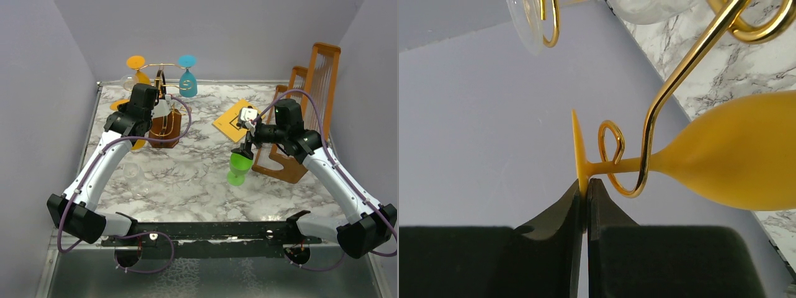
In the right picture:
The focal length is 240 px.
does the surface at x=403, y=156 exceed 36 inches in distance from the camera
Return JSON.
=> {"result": false}
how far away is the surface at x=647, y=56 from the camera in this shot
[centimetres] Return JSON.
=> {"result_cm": 50.8}
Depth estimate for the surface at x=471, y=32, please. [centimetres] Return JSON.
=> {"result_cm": 50.4}
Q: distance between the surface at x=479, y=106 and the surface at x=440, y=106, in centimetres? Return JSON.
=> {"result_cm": 6.6}
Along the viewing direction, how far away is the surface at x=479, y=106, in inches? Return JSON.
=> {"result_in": 17.8}
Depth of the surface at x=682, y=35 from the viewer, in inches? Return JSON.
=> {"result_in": 16.0}
